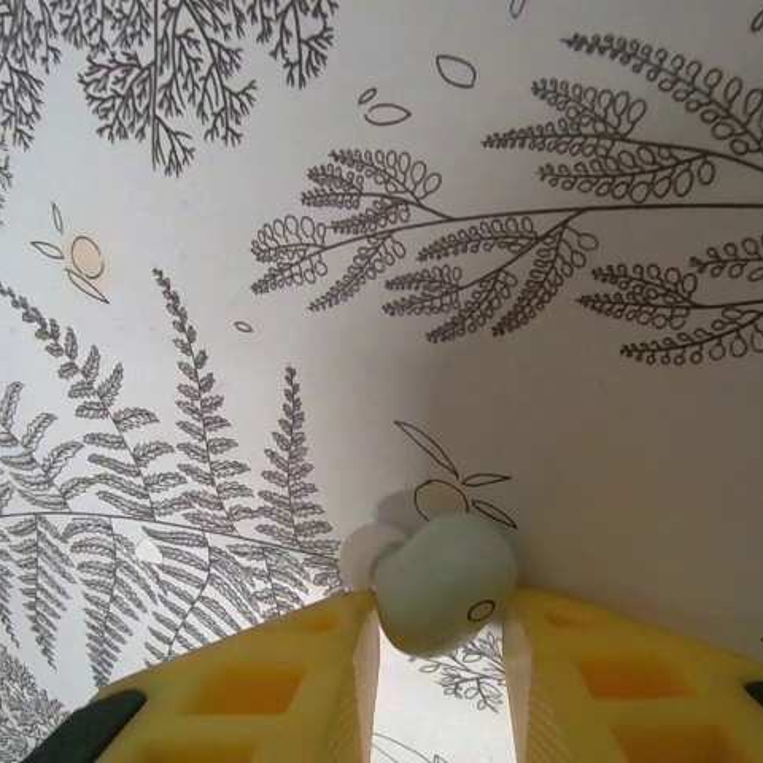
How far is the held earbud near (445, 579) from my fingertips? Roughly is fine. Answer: 0.01 meters
